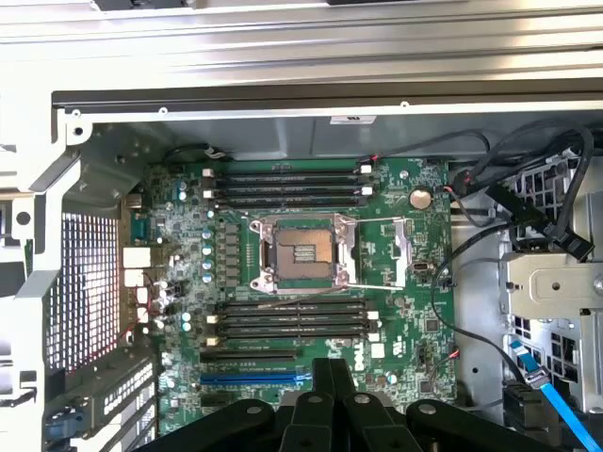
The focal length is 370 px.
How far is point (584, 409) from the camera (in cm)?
27.8
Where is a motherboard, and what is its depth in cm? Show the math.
Position in the image: (287, 263)
Opposite edges: (149, 300), (432, 275)
Apparent span = sqrt((432 - 149)^2 + (300 - 275)^2) = 284 px
Real span ≈ 27.2 cm
Depth = focal length * real span / apparent span = 370 * 27.2 / 284 = 35.4 cm
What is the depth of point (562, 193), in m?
0.30
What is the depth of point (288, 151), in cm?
33.3
